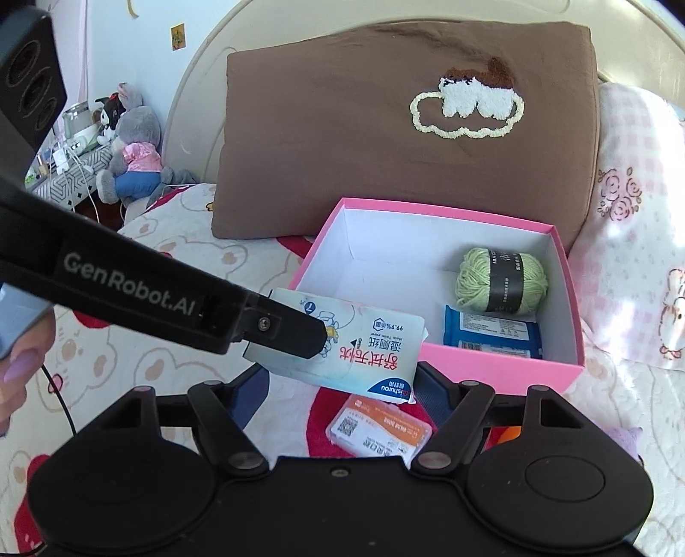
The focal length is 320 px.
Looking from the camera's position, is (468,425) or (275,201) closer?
(468,425)

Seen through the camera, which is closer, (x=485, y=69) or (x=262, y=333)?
(x=262, y=333)

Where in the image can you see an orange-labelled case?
(379,429)

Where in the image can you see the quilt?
(171, 360)

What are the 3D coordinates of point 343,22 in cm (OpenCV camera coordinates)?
(0.6, -47.2, 40.3)

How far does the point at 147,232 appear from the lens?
60.5 cm

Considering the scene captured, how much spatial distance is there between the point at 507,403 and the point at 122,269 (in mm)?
108

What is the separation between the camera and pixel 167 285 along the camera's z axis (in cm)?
6.7

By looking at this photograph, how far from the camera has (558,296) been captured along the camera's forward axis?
297 millimetres

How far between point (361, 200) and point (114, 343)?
431 millimetres

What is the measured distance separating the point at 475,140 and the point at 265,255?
367 mm

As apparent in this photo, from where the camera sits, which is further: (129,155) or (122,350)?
(129,155)

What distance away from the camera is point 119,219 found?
0.902 m

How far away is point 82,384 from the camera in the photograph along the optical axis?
1.161 feet

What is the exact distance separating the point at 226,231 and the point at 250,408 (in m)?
0.504

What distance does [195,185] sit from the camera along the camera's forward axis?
73.0 centimetres

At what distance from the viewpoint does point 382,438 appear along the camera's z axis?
0.275 meters

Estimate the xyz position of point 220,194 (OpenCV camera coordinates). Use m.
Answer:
(-0.218, -0.184, 0.535)

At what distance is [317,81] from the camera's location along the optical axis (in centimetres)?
41.1
